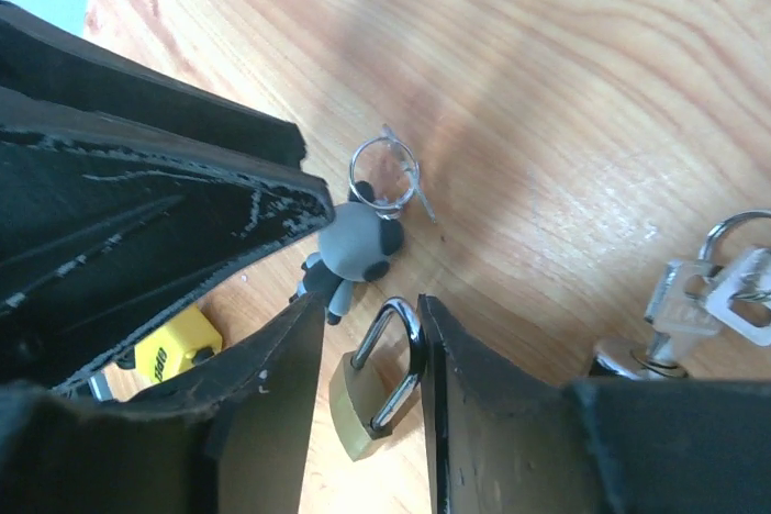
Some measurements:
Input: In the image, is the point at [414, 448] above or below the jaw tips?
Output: In the image, the point at [414, 448] is below the jaw tips.
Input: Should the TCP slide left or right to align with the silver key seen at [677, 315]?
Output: Hmm, right.
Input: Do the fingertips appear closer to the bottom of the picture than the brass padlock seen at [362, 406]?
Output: No.
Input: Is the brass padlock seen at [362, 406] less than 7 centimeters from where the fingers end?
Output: Yes
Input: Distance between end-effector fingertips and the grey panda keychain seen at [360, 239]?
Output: Close to 21 millimeters.
